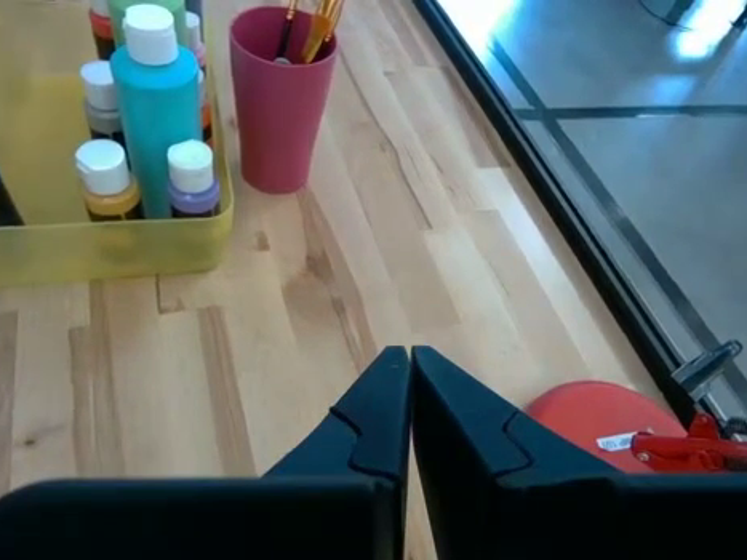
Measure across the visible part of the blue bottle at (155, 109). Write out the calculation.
Actual size ≈ 4.6 cm
Edge pixels: (122, 116), (199, 101)
Size in pixels = √((199 - 122)² + (116 - 101)²) = 78 px
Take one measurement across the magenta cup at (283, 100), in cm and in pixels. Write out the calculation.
Actual size ≈ 6.8 cm
Edge pixels: (235, 100), (325, 100)
Size in pixels = 325 - 235 = 90 px
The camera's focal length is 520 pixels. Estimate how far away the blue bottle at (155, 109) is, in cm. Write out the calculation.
Distance from the camera = focal length · actual size / size in pixels = 520 · 4.6 / 78 = 30.7 cm
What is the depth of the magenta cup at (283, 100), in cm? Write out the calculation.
Distance from the camera = focal length · actual size / size in pixels = 520 · 6.8 / 90 = 39.3 cm
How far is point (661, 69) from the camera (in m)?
2.568
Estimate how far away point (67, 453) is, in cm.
30.2
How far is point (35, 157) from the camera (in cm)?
42.0
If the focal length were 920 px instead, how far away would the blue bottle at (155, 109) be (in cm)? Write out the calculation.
Distance from the camera = focal length · actual size / size in pixels = 920 · 4.6 / 78 = 54.3 cm
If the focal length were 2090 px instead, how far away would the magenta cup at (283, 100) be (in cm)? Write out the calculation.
Distance from the camera = focal length · actual size / size in pixels = 2090 · 6.8 / 90 = 157.9 cm
